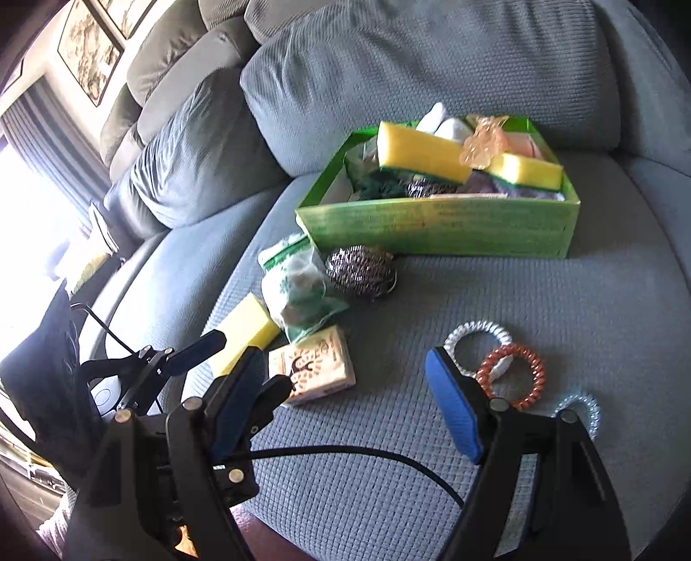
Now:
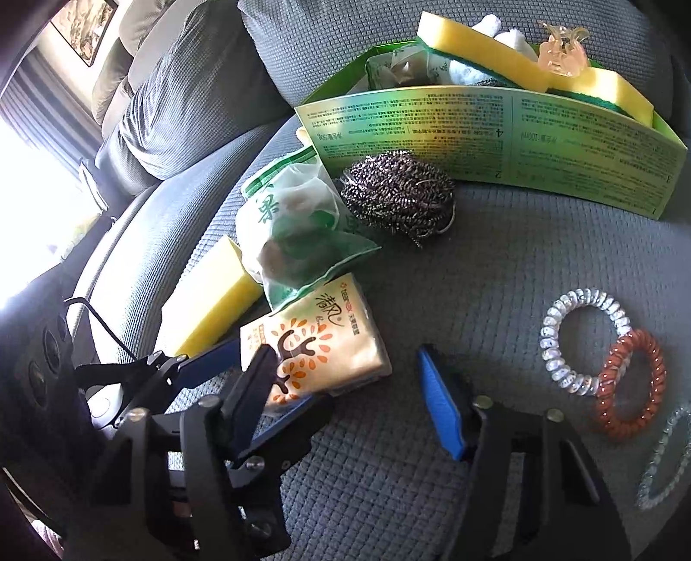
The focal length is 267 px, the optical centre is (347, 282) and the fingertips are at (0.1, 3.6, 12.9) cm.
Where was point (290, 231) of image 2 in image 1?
[299, 298]
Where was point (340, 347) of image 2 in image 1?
[326, 367]
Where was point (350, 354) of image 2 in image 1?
[330, 371]
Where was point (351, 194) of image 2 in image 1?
[331, 274]
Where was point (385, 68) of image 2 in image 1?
[358, 160]
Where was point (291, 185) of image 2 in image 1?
[297, 268]
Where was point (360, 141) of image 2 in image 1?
[338, 232]
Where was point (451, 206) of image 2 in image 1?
[393, 277]
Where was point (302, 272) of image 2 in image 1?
[306, 321]
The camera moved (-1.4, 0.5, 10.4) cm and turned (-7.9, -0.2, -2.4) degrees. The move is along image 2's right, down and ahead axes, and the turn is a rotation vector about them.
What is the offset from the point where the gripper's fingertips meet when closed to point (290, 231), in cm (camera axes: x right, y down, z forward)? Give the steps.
Match in image 1: (299, 298)
Lens distortion: small
Corrected for the turn = (299, 298) rotated by (7.9, 0.2, 2.4) degrees = (300, 259)
Shift in y = 259 - 231 = 28 px
Pixels from centre = 259 - 282 = -23 px
Depth = (focal length * move down - pixels from centre * move ahead) / shift = (267 * 0.5 - (-23) * 10.4) / 28 = (133.5 - (-239.2)) / 28 = 372.7 / 28 = 13.3 cm
Right of the camera = (x - centre x) * depth / focal length = (290 - 347) * 13.3 / 267 = -2.8 cm
Down from the camera = (y - centre y) * depth / focal length = (231 - 282) * 13.3 / 267 = -2.5 cm
From the fingertips = (right, down, depth) - fingertips = (-2.8, -2.5, 13.3) - (0.1, 3.6, 12.9) = (-2.9, -6.1, 0.4) cm
Would closing now pinch that exact spot? no
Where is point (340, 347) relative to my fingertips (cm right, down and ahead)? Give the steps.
Match in image 1: (326, 367)
Lens distortion: too large to triangulate
Depth by eye ≈ 11.7 cm
Right of the camera = (x - centre x) * depth / focal length = (340 - 347) * 11.7 / 267 = -0.3 cm
Down from the camera = (y - centre y) * depth / focal length = (347 - 282) * 11.7 / 267 = 2.8 cm
From the fingertips = (right, down, depth) - fingertips = (-0.3, 2.8, 11.7) - (0.1, 3.6, 12.9) = (-0.4, -0.8, -1.2) cm
Would closing now pinch that exact spot? maybe
